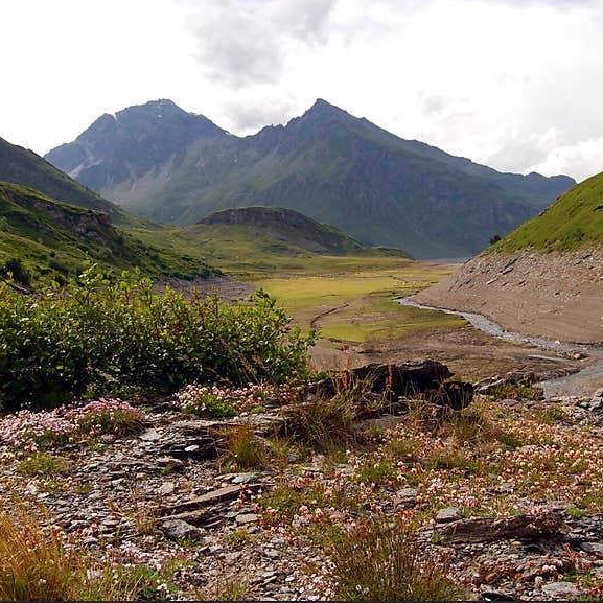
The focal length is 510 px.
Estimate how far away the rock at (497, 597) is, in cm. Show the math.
Endpoints: (479, 597), (514, 597)
Actual span ≈ 36.9 cm
Span in pixels = 514 - 479 = 35 px
Distance = focal length × actual span / span in pixels = 510 × 36.9 / 35 = 537.7 cm
